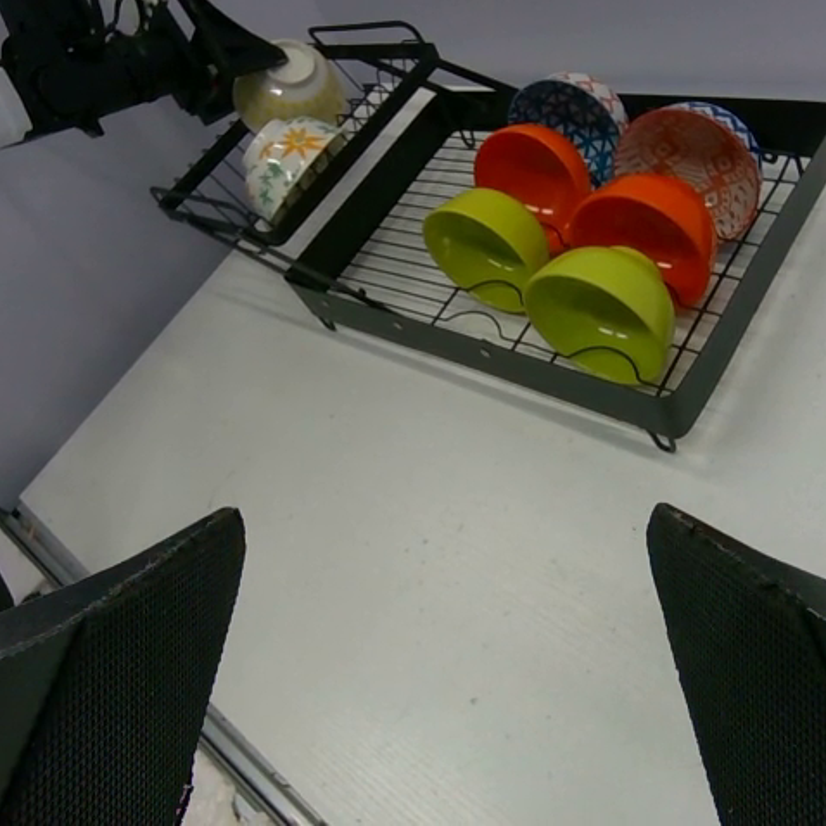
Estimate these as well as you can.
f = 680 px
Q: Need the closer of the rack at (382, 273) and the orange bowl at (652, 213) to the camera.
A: orange bowl
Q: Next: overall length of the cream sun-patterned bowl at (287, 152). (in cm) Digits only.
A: 8.9
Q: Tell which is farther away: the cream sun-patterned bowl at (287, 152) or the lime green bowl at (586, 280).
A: cream sun-patterned bowl
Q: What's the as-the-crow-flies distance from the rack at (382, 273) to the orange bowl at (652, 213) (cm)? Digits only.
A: 30.4
